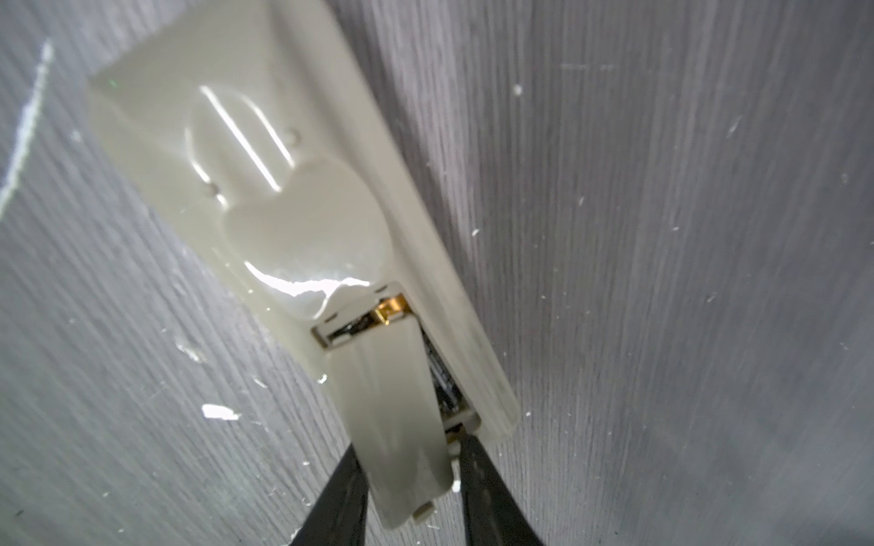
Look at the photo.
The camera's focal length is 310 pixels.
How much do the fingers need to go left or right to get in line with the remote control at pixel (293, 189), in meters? Something like 0.022 m to the left.
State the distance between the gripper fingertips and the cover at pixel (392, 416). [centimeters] Roughly 2.4 cm.
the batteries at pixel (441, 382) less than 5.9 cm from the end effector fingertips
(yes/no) Yes
